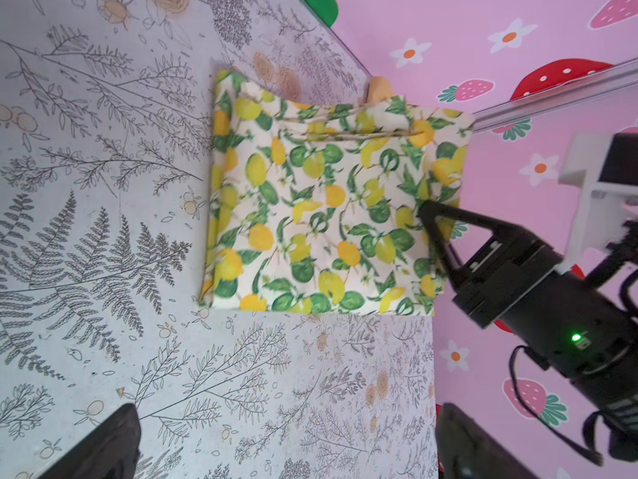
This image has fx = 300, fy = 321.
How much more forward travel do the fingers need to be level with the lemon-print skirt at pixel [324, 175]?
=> 22.5 cm
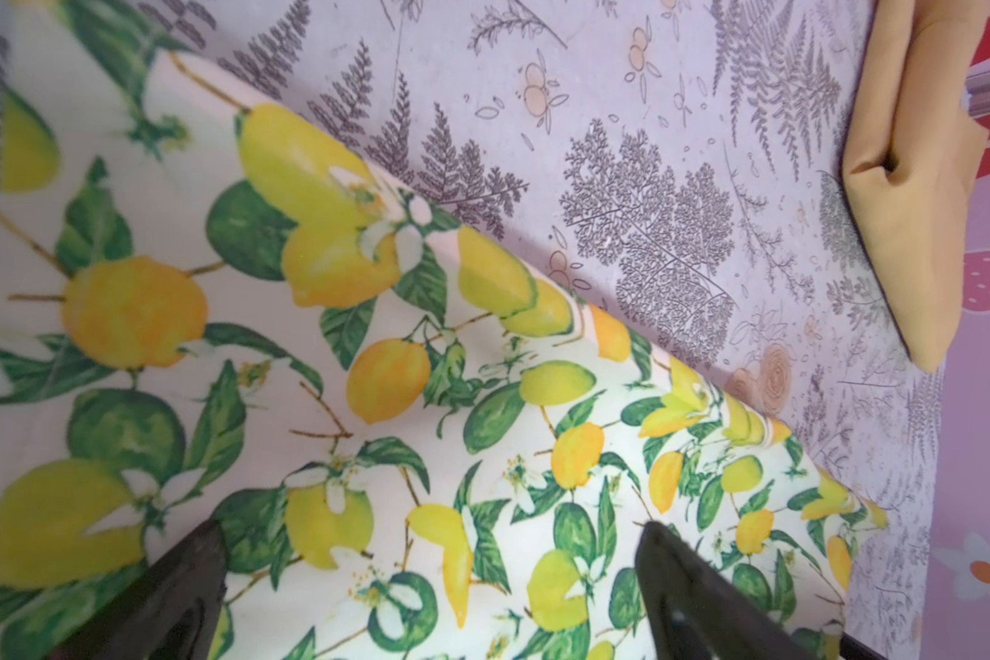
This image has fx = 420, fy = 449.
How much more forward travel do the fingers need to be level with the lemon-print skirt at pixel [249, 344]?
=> 2.1 cm
